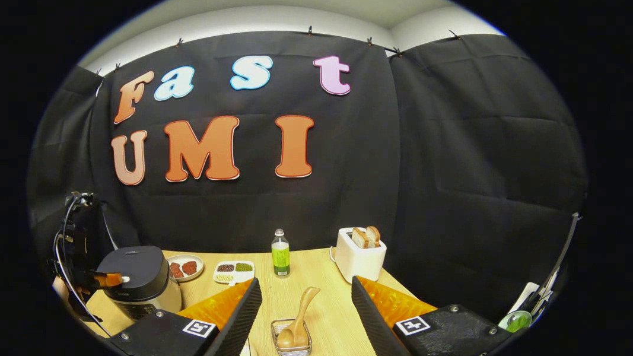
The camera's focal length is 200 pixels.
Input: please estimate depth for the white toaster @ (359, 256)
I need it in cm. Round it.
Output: ~52 centimeters
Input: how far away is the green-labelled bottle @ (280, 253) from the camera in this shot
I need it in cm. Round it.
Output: ~59 centimeters
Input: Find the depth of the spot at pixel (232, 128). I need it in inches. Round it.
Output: ~30 inches
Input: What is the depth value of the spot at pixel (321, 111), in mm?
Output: ~857 millimeters
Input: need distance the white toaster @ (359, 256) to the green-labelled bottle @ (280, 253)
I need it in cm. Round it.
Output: ~27 centimeters
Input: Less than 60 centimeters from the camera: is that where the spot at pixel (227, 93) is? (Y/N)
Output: N
